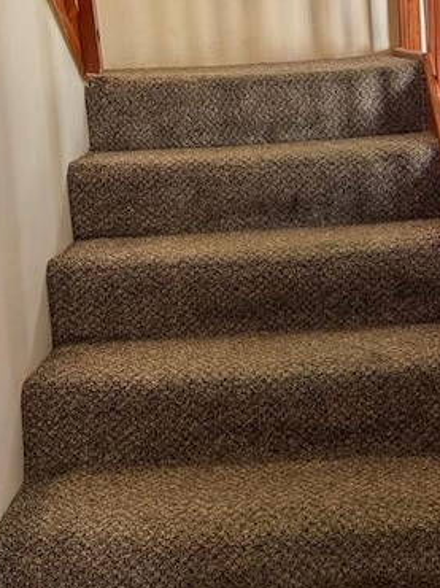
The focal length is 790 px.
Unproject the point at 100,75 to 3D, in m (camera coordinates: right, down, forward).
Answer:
(-0.34, -0.63, 2.24)

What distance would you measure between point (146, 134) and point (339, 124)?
21.6 inches

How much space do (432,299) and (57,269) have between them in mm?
845

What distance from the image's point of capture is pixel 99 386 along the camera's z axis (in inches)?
65.8

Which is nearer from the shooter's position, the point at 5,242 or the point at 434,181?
the point at 5,242

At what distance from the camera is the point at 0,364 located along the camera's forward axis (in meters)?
1.58

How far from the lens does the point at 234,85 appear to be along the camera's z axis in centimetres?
223

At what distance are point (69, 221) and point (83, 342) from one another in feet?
1.08

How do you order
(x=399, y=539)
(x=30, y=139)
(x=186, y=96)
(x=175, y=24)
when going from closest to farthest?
(x=399, y=539) < (x=30, y=139) < (x=186, y=96) < (x=175, y=24)

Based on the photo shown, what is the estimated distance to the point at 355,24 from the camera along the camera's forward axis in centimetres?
280

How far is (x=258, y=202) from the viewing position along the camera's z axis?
2.00 m

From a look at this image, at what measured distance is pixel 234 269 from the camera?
1801 mm

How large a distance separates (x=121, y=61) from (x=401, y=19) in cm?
104

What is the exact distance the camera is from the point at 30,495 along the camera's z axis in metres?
1.64

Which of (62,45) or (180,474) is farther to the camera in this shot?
(62,45)

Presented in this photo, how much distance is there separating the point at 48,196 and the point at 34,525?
2.36 ft

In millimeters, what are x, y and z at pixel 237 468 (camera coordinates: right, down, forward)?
(39, 336, 1664)

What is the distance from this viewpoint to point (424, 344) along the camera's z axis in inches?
65.7

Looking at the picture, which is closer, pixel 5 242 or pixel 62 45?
pixel 5 242

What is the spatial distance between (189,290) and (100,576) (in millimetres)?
598

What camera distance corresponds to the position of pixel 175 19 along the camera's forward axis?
281cm

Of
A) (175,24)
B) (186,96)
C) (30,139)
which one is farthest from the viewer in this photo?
(175,24)

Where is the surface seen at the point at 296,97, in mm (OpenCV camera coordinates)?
(218, -562, 2215)
